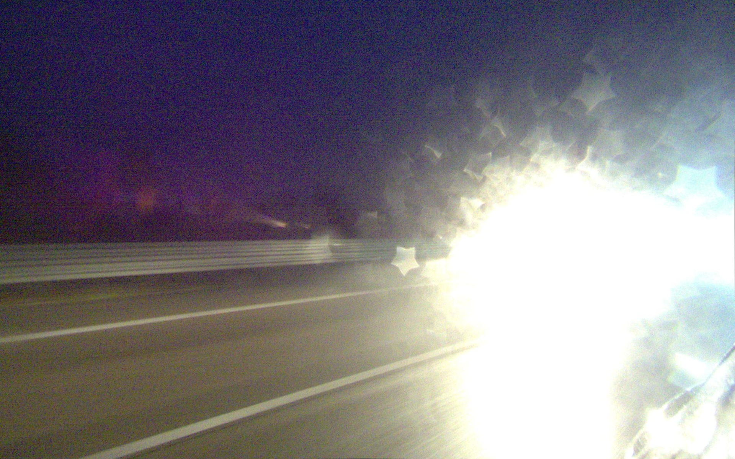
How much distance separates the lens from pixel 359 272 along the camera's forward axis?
40.7 ft

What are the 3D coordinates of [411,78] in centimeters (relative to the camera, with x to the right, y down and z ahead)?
(15, -43, 117)

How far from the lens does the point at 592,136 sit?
2.41 m

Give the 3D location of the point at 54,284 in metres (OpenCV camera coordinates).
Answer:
(-7.37, 1.37, 9.08)

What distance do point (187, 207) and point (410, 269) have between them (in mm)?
63123

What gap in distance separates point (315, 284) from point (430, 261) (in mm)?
6124

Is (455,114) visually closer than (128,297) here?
Yes

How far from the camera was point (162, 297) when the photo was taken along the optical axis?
879 centimetres

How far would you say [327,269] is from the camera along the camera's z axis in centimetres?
1214

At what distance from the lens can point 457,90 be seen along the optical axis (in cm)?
107

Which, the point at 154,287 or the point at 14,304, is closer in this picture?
the point at 14,304

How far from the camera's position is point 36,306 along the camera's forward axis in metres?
7.13

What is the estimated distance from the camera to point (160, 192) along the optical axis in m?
53.9

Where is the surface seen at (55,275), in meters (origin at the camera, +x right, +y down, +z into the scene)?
(-6.39, 1.00, 7.91)

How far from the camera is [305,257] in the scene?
38.3 ft

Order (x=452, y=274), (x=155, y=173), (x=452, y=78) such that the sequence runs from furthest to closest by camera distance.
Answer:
(x=155, y=173), (x=452, y=274), (x=452, y=78)

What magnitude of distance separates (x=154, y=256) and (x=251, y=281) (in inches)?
94.1

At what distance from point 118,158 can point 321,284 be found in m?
50.9

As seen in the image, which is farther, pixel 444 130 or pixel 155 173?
pixel 155 173

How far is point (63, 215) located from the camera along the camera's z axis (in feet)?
162

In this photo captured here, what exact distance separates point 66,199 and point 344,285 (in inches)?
2343

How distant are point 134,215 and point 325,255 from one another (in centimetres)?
4601

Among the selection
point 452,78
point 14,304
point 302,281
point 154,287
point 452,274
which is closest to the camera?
point 452,78
